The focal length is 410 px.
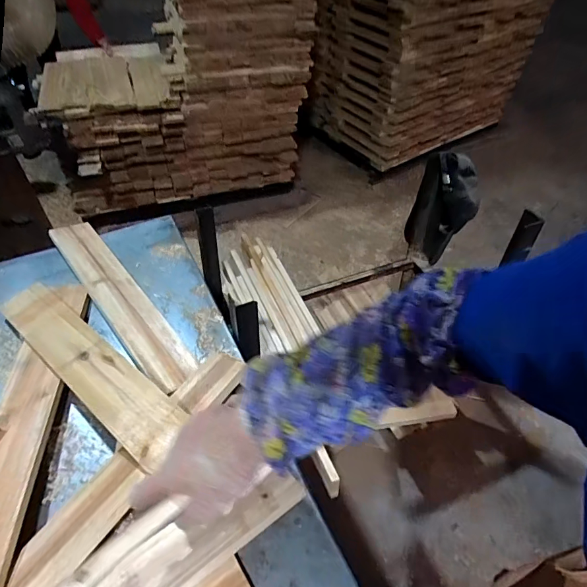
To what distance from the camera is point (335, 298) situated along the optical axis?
1412 mm

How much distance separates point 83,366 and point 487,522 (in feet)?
3.76

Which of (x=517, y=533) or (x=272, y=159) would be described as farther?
(x=272, y=159)

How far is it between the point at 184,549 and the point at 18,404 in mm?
320

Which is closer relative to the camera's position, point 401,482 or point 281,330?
point 281,330

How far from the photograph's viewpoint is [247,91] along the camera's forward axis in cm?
174.3

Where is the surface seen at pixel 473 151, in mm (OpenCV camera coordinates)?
(955, -755, 2194)

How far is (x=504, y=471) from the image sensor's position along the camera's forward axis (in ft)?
4.05

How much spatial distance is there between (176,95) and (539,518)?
1.88 meters

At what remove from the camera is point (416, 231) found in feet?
3.90

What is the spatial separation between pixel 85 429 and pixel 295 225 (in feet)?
5.20

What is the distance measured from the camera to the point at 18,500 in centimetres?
49.1

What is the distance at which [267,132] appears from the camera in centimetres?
197.1

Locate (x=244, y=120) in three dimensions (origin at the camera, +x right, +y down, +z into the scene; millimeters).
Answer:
(-221, -780, 1862)

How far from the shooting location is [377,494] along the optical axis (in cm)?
119.3

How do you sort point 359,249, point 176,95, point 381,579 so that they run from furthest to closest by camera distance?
point 359,249 → point 176,95 → point 381,579

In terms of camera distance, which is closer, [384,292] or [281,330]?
[281,330]

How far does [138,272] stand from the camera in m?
0.81

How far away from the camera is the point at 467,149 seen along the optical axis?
223.2cm

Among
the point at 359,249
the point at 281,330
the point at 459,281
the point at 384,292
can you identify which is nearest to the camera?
the point at 459,281

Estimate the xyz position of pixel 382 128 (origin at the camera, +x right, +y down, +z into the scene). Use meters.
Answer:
(0.476, -0.882, 2.215)

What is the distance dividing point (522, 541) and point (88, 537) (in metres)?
1.15

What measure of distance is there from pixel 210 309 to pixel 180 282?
0.319ft
